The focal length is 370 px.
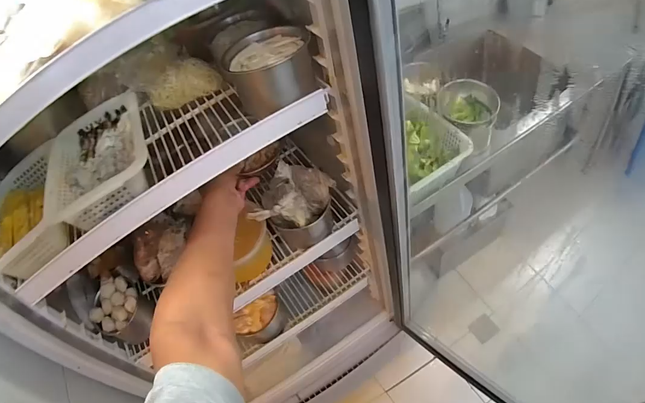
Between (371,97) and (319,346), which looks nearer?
(371,97)

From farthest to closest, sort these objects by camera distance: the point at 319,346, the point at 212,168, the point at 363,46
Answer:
the point at 319,346 → the point at 212,168 → the point at 363,46

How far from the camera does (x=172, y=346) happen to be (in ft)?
1.048

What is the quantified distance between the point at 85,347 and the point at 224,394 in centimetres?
41.6

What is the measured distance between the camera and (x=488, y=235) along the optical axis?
1523 mm

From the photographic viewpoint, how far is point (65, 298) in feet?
1.778

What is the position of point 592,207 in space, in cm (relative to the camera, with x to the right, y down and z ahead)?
(143.5, 4.0, 159.8)

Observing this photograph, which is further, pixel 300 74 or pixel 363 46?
pixel 300 74

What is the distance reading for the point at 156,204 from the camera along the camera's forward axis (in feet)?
1.388

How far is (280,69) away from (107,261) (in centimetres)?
49.8

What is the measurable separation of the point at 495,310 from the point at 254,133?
139.1cm

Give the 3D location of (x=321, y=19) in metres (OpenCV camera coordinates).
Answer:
(-0.005, -0.232, 0.433)

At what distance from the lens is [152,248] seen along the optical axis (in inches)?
23.68

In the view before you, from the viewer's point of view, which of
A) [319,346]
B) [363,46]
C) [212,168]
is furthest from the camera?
[319,346]

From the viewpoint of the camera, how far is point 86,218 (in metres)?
0.389

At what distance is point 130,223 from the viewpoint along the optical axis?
0.420 meters

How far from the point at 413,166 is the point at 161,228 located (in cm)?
58.7

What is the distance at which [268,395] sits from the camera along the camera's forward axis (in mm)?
1027

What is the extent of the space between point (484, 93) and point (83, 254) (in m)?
1.016

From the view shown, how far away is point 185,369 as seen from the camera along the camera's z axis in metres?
0.282

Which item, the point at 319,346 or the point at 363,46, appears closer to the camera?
the point at 363,46

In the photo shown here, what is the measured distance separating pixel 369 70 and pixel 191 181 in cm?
25.2

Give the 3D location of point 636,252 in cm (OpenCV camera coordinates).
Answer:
(171.0, 29.6, 147.4)
